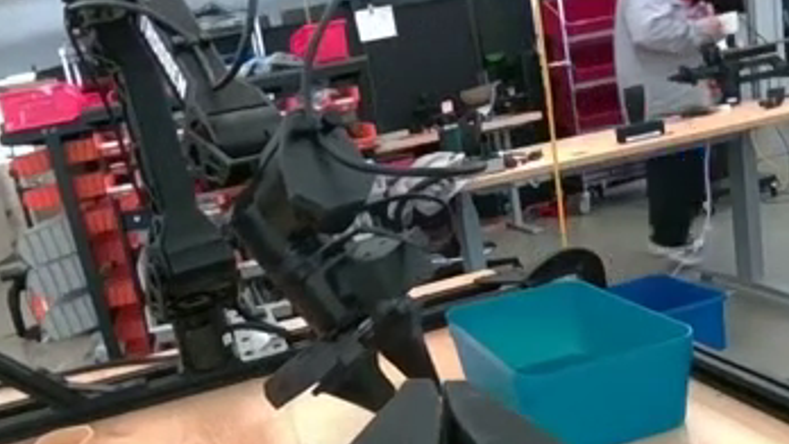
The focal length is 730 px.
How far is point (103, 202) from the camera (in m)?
2.673
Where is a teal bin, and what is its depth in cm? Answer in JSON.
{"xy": [617, 368], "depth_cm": 48.0}
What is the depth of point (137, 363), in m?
0.836
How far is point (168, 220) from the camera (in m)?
0.710
